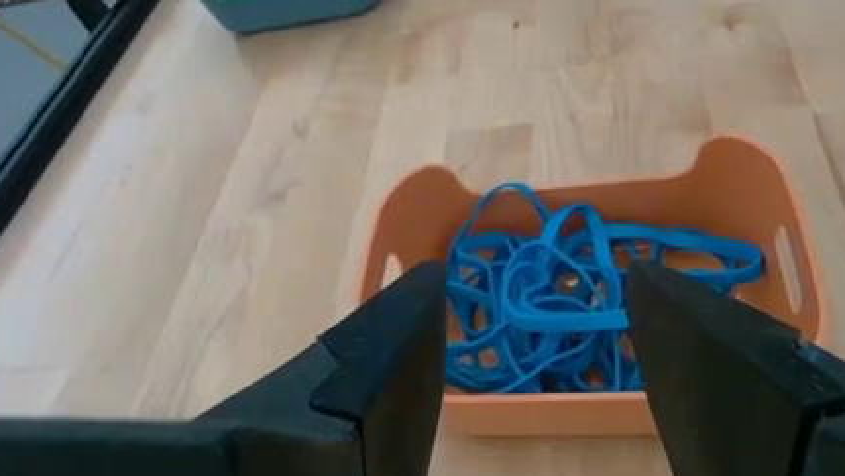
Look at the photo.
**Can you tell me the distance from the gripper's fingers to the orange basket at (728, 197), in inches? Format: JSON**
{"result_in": 6.5}

